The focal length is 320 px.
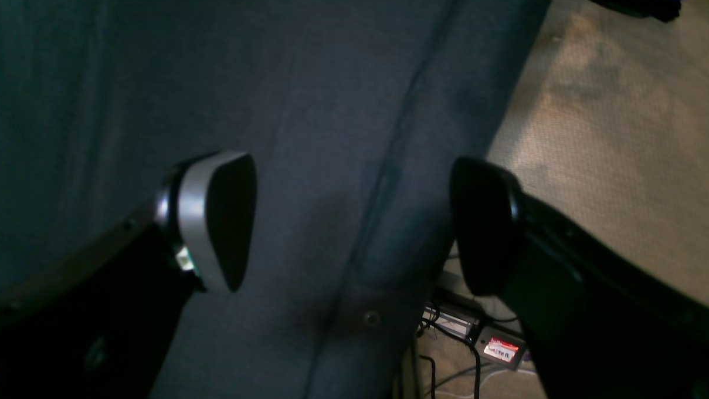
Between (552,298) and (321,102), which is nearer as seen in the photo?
(552,298)

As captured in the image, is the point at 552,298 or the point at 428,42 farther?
the point at 428,42

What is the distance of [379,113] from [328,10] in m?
0.084

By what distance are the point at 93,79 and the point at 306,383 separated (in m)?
0.306

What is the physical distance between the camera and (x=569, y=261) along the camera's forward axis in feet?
0.194

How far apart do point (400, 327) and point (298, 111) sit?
17.6cm

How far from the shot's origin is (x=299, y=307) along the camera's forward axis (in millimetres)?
246

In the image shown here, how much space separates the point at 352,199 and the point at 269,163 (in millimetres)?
71

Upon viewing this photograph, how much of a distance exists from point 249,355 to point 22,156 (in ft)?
0.892

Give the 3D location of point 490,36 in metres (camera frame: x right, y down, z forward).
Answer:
(0.091, -0.109, 0.217)

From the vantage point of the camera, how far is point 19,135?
0.922 feet

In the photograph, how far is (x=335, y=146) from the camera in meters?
0.239

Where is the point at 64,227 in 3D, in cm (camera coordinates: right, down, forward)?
(-26.1, 2.5, 28.2)

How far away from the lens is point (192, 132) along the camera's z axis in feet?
0.841

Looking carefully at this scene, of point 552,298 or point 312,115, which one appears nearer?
point 552,298

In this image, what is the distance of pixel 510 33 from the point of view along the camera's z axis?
0.704ft

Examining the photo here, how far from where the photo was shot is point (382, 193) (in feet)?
0.761

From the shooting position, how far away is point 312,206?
0.795ft

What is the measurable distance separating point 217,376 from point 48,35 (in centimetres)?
32.4

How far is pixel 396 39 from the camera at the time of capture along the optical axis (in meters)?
0.229

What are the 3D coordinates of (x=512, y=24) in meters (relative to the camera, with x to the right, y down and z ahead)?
(0.104, -0.115, 0.214)
